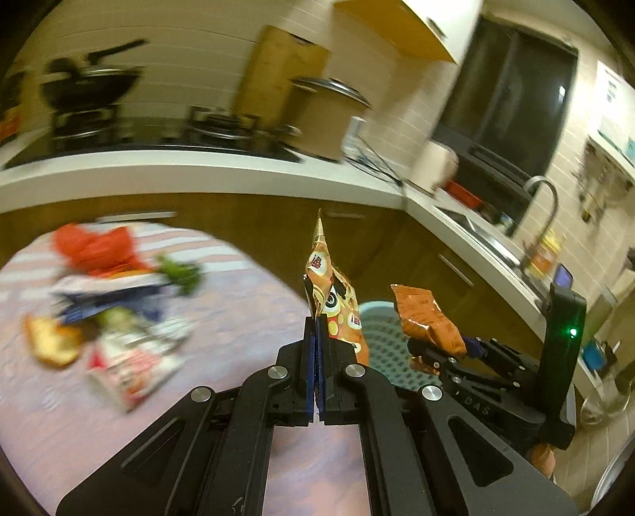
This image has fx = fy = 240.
> The surface at (485, 396) — depth? Tell me briefly.
The camera depth at the surface at (485, 396) is 11.1 cm.
> How far into the scene is the surface at (426, 329), counting from the camera? Use a full sentence.
The surface at (426, 329) lies at roughly 18.3 cm from the camera.
> Need depth of the surface at (417, 230) from the camera. Tell me briefly.
The camera depth at the surface at (417, 230) is 73.0 cm.
> Determine whether the surface at (403, 294) is positioned farther from the camera than the surface at (332, 345). Write 1 for yes and 0 for no.
1
> From the camera, how far is the surface at (261, 290)? Use a full sentence.
The z-distance from the camera to the surface at (261, 290) is 33.7 cm.
> Let me check the distance from the surface at (426, 329) to the surface at (372, 251). Use a full sentence.
A string stretched from the surface at (426, 329) to the surface at (372, 251) would measure 66.8 cm.
> how far away is the surface at (372, 251) from the camera in this shot
Use a full sentence.
Seen from the camera, the surface at (372, 251) lies at a depth of 83.6 cm.
